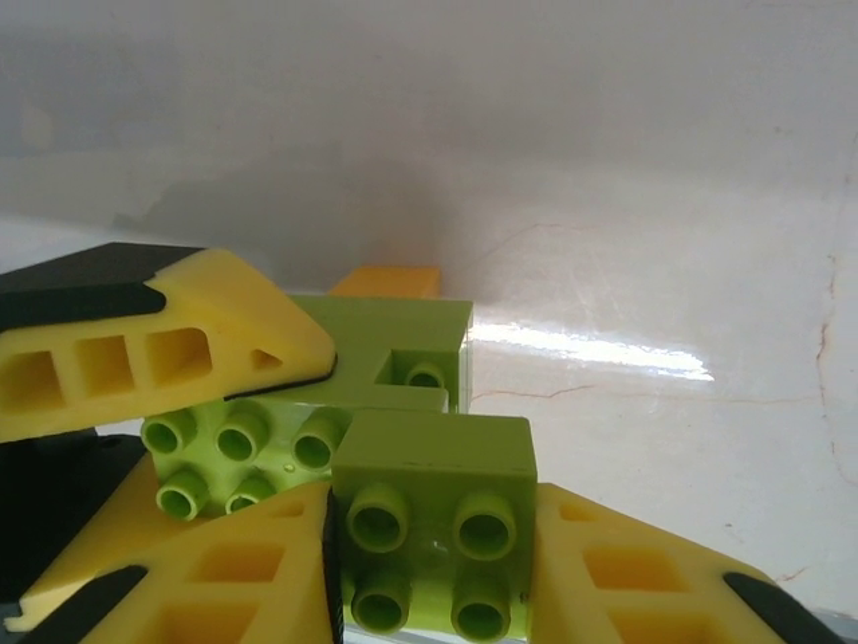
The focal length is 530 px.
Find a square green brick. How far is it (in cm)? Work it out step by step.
Location: (429, 530)
Opposite edges: (340, 522), (534, 531)
Size in pixels = sqrt((534 - 340)^2 + (531 - 522)^2) = 194 px
Physical size: about 2.9 cm
Distance from the camera = focal length * physical size / size in pixels = 530 * 2.9 / 194 = 7.9 cm
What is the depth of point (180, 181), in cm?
20.4
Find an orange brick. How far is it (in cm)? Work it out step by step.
Location: (390, 281)
Opposite edges: (344, 280), (440, 283)
Size in pixels = sqrt((440 - 344)^2 + (283 - 280)^2) = 96 px
Physical size: about 3.5 cm
Distance from the camera = focal length * physical size / size in pixels = 530 * 3.5 / 96 = 19.3 cm
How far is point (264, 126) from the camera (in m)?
0.190
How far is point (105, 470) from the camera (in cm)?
12.6
